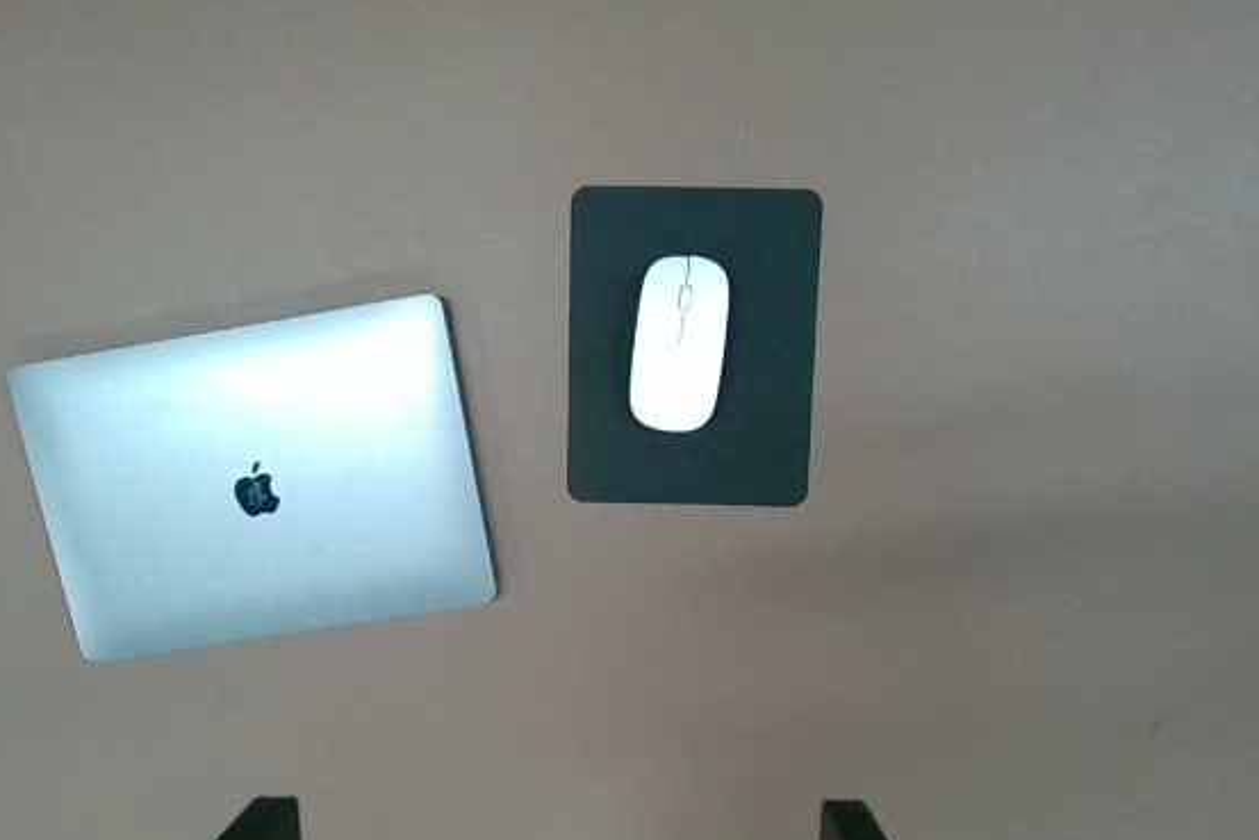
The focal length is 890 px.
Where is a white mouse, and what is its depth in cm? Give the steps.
Position in the image: (681, 331)
Endpoints: (669, 432), (689, 255)
Size in the image = sqrt((689 - 669)^2 + (432 - 255)^2) = 178 px
Real size ≈ 11.4 cm
Distance = focal length * real size / size in the image = 890 * 11.4 / 178 = 57.0 cm
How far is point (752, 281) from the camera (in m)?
0.584
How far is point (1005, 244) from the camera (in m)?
0.578
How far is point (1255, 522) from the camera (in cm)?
60.5
